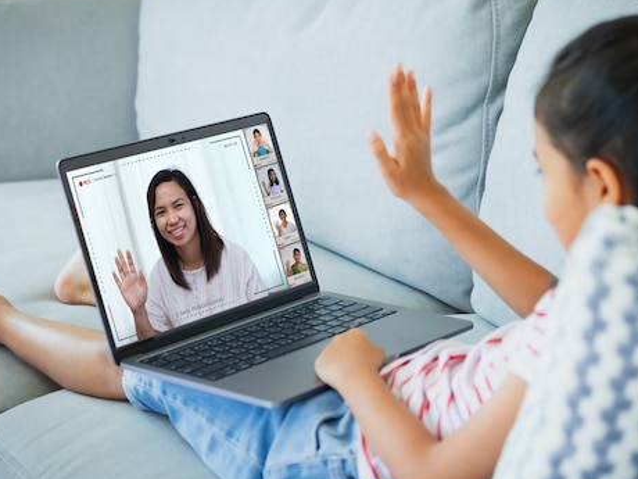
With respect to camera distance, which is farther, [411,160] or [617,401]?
[411,160]

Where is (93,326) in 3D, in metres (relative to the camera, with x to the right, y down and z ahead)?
(-0.32, 0.12, 1.58)

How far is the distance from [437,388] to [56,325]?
632 mm

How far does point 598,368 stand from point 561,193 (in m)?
0.23

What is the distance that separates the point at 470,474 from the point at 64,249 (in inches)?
42.6

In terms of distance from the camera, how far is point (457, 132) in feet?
5.22

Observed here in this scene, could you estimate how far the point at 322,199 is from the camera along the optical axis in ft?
5.82

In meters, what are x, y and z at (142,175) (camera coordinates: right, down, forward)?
(-0.22, -0.08, 1.39)

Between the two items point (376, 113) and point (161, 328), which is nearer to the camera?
point (161, 328)

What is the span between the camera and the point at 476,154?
1.58 meters

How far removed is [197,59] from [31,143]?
0.42 m

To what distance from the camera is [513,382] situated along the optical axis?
36.4 inches

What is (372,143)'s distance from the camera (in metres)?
1.15

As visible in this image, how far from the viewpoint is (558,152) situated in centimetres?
95

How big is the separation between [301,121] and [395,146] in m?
0.59

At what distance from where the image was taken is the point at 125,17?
7.47ft

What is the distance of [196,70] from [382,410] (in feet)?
3.59

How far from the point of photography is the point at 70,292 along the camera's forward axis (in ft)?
5.50

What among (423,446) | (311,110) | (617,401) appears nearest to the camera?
(617,401)

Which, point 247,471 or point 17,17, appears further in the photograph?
point 17,17

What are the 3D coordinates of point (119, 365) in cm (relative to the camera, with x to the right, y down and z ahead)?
(-23, 15, 130)

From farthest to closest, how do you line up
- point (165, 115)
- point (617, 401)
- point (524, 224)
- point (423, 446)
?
point (165, 115) → point (524, 224) → point (423, 446) → point (617, 401)

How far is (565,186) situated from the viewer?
96 cm
